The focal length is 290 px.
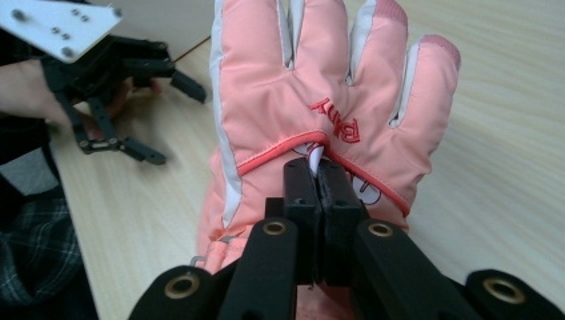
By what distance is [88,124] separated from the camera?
0.879 feet

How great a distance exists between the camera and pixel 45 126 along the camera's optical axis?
38.3 centimetres

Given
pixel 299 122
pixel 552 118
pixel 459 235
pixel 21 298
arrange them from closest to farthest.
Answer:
1. pixel 299 122
2. pixel 459 235
3. pixel 552 118
4. pixel 21 298

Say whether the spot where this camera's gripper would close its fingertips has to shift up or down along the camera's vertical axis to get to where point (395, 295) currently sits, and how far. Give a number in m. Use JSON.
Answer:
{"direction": "down", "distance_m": 0.017}

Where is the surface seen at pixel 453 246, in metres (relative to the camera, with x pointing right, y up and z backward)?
(0.113, -0.057, -0.189)

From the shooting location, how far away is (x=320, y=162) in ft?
0.34

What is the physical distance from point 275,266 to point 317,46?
8.3 cm

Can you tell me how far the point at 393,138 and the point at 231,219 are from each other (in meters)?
0.07

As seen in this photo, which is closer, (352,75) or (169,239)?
(352,75)

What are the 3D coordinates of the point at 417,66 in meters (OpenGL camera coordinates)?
(0.054, 0.037, -0.115)

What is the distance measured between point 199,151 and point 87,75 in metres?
0.12

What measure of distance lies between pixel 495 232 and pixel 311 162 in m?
0.16

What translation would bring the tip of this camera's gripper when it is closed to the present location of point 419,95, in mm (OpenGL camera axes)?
(45, 32, -1)

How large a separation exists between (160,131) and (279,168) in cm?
25.2

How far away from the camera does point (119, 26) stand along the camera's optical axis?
1.079 ft

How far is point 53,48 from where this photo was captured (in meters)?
0.22

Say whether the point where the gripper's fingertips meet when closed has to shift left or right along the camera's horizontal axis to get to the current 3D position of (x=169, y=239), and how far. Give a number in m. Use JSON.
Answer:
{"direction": "left", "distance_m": 0.105}

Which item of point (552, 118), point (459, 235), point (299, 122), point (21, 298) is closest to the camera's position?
point (299, 122)

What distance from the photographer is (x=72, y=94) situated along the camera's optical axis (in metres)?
0.26

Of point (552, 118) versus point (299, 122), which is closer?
point (299, 122)

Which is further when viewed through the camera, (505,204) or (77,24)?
(77,24)

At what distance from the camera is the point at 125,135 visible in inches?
13.09

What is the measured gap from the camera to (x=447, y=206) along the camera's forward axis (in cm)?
20.3

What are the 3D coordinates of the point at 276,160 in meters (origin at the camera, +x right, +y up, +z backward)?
(-0.002, 0.000, -0.109)

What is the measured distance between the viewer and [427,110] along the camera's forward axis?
111mm

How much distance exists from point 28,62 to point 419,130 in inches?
12.45

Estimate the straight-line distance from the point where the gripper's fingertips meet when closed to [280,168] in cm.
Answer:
1.1
